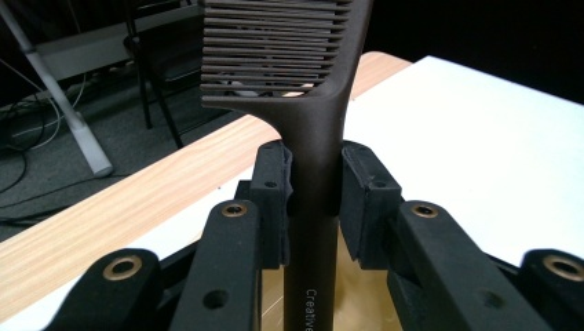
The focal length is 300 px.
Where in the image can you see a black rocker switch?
not in view
is there a comb here
Return a boolean.
true
Is the spot at (11, 139) nearer than 610 millimeters to the camera or not? Return a boolean.
false
